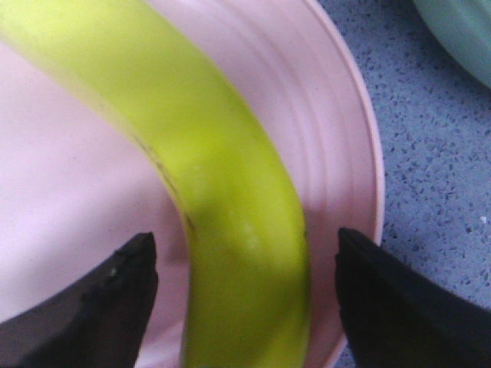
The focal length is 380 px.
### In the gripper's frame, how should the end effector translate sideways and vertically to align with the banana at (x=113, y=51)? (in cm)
Left by 3.5 centimeters, up by 6.5 centimeters.

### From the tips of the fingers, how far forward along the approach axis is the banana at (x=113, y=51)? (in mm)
Around 11 millimeters.

